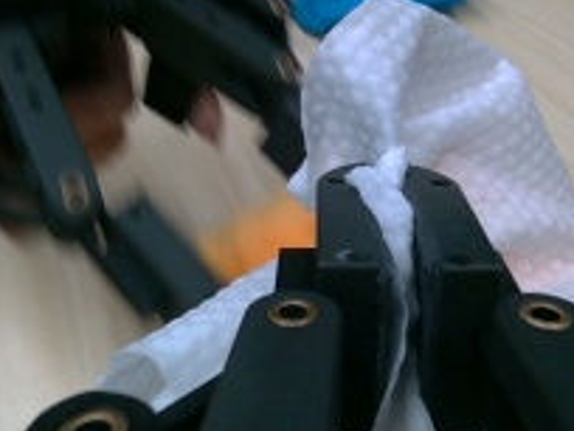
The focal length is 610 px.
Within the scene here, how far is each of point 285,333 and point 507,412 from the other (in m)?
0.025

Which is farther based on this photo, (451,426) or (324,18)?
(324,18)

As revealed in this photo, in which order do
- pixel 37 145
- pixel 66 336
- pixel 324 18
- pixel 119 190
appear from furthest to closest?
pixel 324 18 → pixel 119 190 → pixel 66 336 → pixel 37 145

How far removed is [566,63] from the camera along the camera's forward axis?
34.8 cm

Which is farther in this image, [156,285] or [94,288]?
[94,288]

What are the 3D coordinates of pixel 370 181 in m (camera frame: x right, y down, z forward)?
(0.014, -0.006, 0.104)

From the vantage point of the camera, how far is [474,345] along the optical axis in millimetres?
74

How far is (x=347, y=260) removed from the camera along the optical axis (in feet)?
0.254

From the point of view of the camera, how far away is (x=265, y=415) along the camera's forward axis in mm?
55

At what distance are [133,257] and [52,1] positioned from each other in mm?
71

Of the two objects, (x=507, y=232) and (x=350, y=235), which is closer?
(x=350, y=235)

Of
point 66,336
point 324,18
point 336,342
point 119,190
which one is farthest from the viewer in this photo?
point 324,18

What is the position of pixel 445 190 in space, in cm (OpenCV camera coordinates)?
(2.5, -0.4, 9.5)

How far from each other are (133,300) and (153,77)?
0.087m

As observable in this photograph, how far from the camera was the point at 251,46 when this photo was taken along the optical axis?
155 mm

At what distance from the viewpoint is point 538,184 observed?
0.442 feet

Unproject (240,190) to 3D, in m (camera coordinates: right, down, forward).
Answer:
(-0.021, -0.012, 0.289)

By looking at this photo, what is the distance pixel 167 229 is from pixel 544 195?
84 mm

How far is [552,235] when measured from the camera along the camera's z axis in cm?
13.4

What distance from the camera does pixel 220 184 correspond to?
0.291 meters

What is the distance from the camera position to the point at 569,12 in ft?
1.265

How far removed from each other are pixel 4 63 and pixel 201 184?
15.9 centimetres

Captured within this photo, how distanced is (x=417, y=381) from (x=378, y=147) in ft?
0.175
